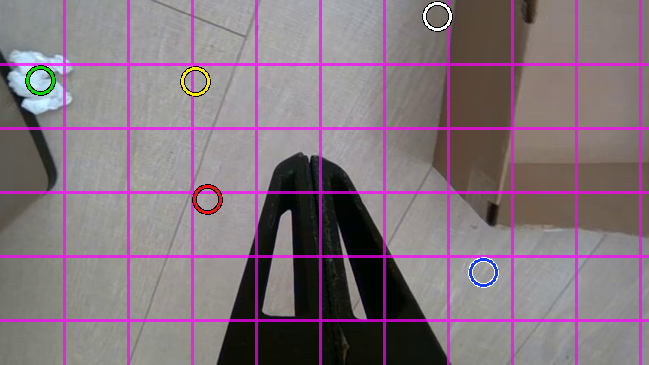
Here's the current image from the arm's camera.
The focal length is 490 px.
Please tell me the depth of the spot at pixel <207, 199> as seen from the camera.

46 cm

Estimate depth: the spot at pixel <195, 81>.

41 cm

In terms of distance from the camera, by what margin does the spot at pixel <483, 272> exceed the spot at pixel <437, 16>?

10 cm

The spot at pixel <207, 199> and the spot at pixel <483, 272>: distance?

29 cm

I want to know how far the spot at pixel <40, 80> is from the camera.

38 cm

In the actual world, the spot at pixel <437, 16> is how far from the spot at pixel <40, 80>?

34 cm

